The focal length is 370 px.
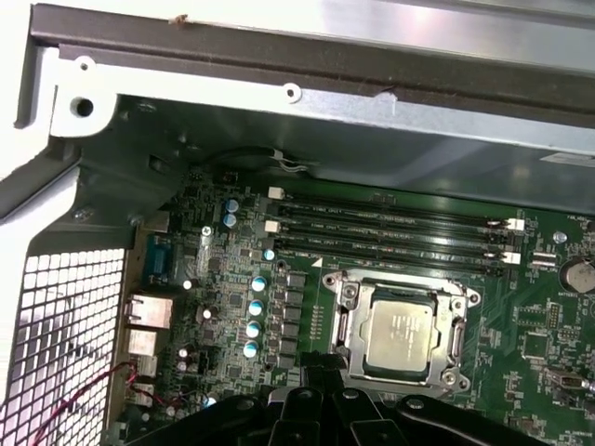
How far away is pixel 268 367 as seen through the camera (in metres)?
0.235

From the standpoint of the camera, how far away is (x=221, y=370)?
234 mm

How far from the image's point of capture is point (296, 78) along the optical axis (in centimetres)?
8.8

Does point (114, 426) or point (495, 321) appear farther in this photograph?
point (495, 321)

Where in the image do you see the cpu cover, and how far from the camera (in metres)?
[455, 347], 0.230 metres

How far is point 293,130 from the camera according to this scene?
6.04 inches

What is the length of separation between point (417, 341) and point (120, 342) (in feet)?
0.574

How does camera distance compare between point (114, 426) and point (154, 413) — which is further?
point (154, 413)

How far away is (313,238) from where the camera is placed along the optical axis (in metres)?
0.235

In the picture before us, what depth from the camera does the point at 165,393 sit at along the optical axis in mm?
231

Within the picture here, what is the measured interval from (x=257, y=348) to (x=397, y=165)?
0.141 m

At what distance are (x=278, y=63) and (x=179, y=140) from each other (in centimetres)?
9.4

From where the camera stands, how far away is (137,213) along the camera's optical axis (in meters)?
0.169

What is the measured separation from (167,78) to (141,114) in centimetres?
4.8

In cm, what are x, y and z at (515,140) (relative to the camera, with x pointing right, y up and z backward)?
(5.3, 2.1, -8.9)

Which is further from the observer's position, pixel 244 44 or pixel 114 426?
pixel 114 426

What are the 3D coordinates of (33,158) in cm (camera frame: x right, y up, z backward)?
(-6.5, 1.7, -9.0)

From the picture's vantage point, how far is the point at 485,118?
0.089 metres
